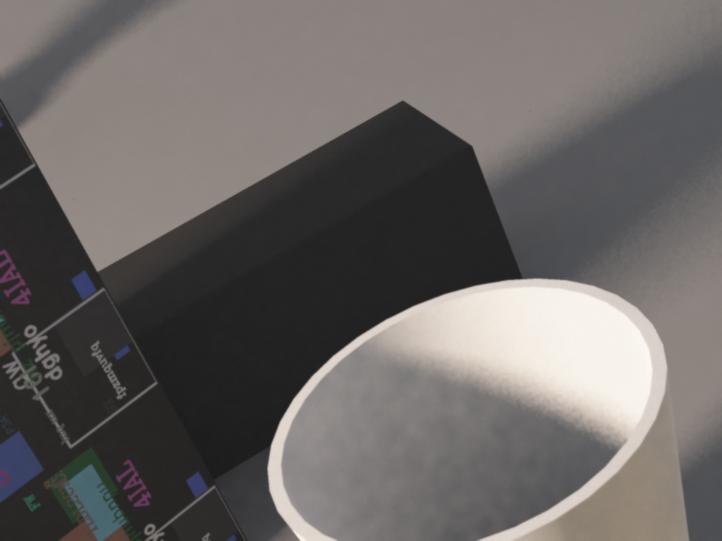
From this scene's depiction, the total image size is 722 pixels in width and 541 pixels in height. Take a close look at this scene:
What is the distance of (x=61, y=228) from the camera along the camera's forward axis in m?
0.376

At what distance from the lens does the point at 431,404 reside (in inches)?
14.08

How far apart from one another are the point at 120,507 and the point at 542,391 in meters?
0.123

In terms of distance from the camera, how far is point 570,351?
34.4 cm

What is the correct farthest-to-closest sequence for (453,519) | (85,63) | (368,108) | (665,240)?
(85,63) → (368,108) → (665,240) → (453,519)

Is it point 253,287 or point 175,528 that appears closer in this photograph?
point 175,528

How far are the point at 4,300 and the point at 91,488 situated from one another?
0.059 meters

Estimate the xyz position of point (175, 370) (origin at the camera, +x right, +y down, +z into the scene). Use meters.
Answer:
(-0.055, 0.030, 0.451)

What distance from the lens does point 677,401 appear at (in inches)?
16.67

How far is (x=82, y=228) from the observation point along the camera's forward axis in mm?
651

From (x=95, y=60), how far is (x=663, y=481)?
571 mm

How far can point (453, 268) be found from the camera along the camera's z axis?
1.565 feet

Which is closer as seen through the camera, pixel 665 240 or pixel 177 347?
pixel 177 347

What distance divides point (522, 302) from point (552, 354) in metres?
0.014

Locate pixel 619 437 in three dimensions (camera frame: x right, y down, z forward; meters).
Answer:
(0.059, 0.038, 0.346)

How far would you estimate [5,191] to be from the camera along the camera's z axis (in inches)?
14.37

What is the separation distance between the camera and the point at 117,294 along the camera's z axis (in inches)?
18.36

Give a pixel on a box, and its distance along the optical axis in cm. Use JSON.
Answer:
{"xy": [305, 273], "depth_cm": 45.6}
